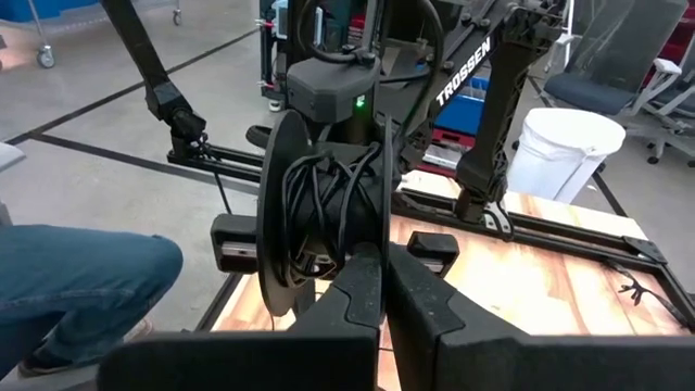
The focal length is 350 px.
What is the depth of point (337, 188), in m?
0.123
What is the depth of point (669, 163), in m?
2.924
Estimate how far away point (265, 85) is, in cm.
260.7
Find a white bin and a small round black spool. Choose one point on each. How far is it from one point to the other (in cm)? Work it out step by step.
White bin: pixel (570, 137), depth ~ 160.9 cm
Small round black spool: pixel (288, 147), depth ~ 13.0 cm
Gap across the image ~ 107.6 cm
Depth gap = 160.9 - 13.0 = 147.9 cm
Straight-line distance = sqrt(gap across the image**2 + depth gap**2) = sqrt(107.6**2 + 147.9**2) = 182.9 cm
